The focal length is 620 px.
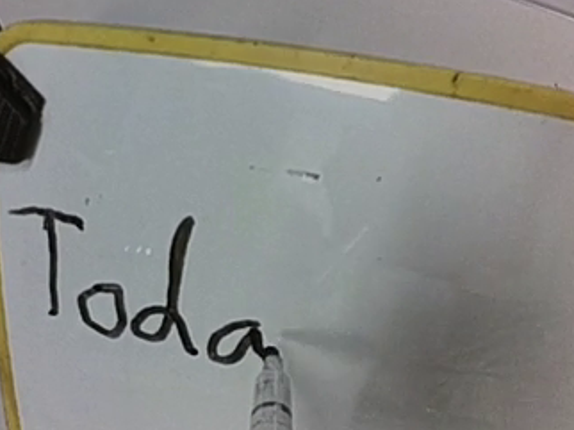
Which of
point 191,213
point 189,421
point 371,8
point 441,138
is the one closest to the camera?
point 441,138

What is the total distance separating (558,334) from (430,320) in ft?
0.104

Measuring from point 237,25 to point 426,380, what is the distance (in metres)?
0.398

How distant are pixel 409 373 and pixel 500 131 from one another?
2.51 inches

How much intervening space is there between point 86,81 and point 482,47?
1.266 ft

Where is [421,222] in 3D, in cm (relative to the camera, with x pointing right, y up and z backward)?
(3.0, -0.2, -13.3)

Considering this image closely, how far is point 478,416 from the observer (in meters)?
0.148

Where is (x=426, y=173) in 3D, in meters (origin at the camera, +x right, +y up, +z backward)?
(0.030, 0.009, -0.129)

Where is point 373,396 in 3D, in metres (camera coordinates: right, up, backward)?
(0.022, -0.047, -0.152)

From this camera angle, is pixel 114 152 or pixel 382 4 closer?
pixel 114 152

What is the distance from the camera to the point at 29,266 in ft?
0.560

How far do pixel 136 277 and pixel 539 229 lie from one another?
102 millimetres

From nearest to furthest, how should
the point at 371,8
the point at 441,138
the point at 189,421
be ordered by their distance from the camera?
the point at 441,138
the point at 189,421
the point at 371,8

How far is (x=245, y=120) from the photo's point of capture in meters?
0.137

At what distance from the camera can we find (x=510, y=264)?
0.432 feet

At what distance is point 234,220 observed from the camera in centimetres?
14.6

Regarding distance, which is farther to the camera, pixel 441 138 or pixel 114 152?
pixel 114 152

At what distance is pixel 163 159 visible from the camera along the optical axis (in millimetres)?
146

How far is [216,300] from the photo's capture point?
0.155m

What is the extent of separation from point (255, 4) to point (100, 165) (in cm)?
39.1

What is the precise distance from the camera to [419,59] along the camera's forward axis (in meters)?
0.448

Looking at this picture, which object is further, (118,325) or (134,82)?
(118,325)

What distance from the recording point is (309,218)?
14.1 cm
